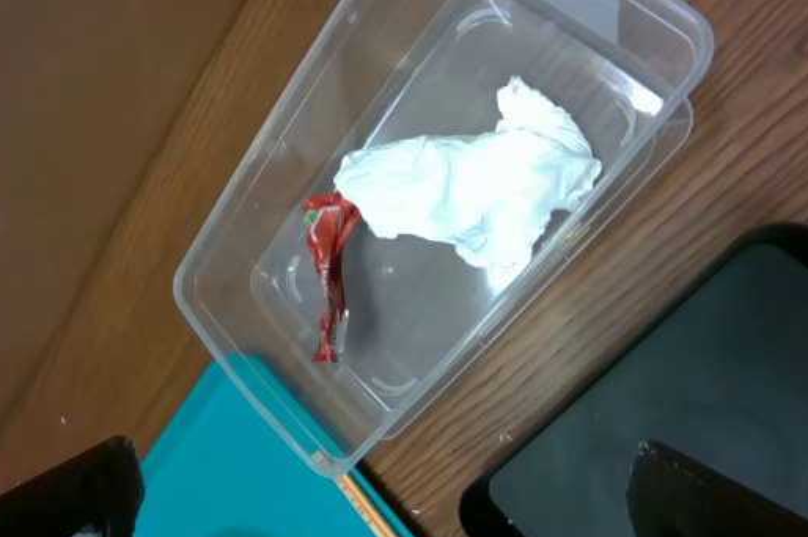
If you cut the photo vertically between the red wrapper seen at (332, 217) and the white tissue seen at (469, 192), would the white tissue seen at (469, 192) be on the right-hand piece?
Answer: yes
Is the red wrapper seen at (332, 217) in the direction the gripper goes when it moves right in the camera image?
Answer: no
